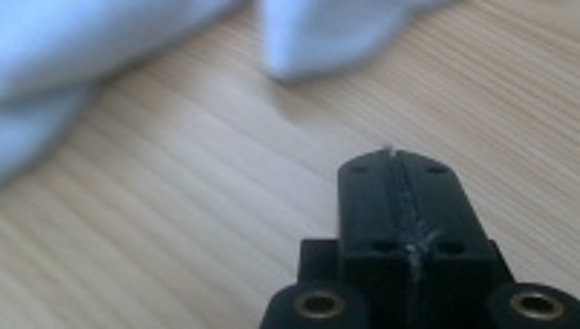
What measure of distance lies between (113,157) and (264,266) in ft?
0.165

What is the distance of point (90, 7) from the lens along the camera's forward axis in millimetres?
168

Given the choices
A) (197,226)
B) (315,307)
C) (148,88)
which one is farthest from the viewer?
(148,88)

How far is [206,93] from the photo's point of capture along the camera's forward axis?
17.8 cm

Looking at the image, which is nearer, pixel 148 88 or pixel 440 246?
pixel 440 246

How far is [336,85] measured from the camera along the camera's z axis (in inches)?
7.06

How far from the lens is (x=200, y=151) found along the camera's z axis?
168mm

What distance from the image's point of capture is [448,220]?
0.084 metres

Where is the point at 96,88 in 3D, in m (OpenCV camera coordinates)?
(-0.053, -0.021, 0.178)

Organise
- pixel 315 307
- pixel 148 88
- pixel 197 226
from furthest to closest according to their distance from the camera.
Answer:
pixel 148 88
pixel 197 226
pixel 315 307

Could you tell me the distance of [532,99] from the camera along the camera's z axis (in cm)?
17.6

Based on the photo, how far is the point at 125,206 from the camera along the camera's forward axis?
160 millimetres

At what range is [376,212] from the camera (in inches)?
3.44

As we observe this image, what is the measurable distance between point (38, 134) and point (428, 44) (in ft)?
0.367

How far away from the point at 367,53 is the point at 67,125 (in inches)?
3.35

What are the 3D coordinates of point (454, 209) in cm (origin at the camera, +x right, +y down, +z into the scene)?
(2.3, 0.6, 8.7)

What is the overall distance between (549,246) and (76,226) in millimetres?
118

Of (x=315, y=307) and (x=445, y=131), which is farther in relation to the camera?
(x=445, y=131)

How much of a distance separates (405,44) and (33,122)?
10.6 cm

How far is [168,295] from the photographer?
14.8 centimetres

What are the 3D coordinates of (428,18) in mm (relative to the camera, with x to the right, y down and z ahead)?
(43, -45, 192)

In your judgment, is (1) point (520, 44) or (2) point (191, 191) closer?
(2) point (191, 191)
